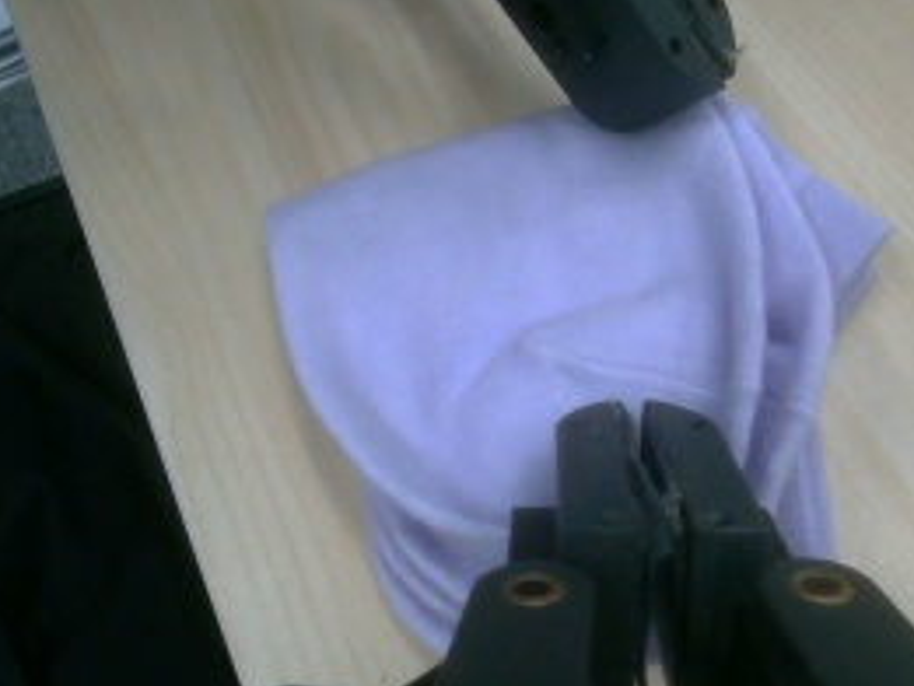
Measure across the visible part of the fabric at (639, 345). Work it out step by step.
Physical span ≈ 9.7 cm
Opposite edges: (323, 425), (867, 289)
Apparent span = √((867 − 323)² + (425 − 289)²) = 561 px
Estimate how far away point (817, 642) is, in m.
0.057
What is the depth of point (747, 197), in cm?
13.0
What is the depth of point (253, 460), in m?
0.136
